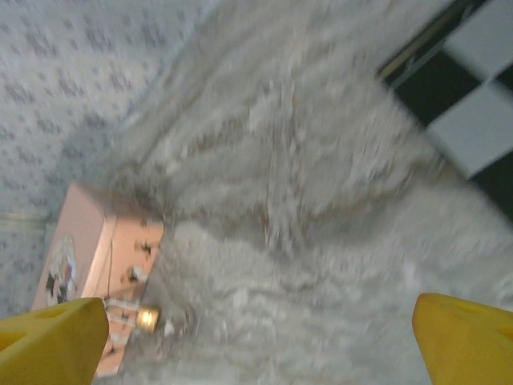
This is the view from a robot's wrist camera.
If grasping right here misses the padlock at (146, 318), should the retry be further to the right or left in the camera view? left
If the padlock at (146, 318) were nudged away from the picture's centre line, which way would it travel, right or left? left
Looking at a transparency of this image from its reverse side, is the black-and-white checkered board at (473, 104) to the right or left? left
